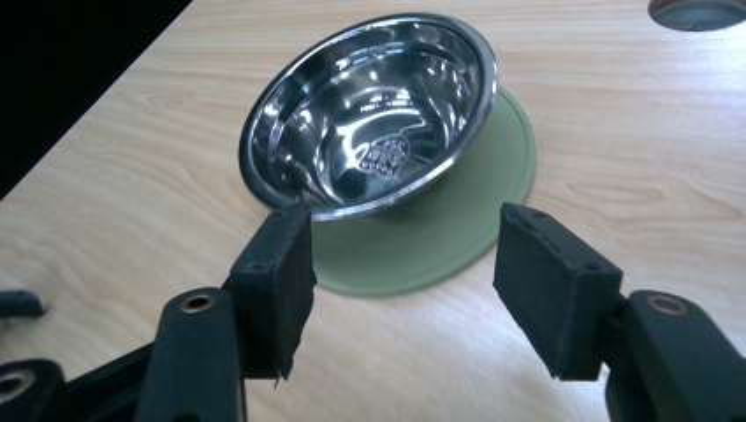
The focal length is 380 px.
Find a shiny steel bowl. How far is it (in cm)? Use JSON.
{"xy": [368, 115], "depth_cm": 24.2}
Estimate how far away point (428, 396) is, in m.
0.16
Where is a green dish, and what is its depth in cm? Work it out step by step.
Pixel: (387, 252)
Opposite edges: (329, 288), (533, 142)
Apparent size = √((533 − 329)² + (288 − 142)²) = 251 px
Physical size ≈ 13.0 cm
Depth = focal length × physical size ÷ apparent size = 380 × 13.0 ÷ 251 = 19.7 cm
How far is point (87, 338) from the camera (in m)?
0.25
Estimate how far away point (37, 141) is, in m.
0.55
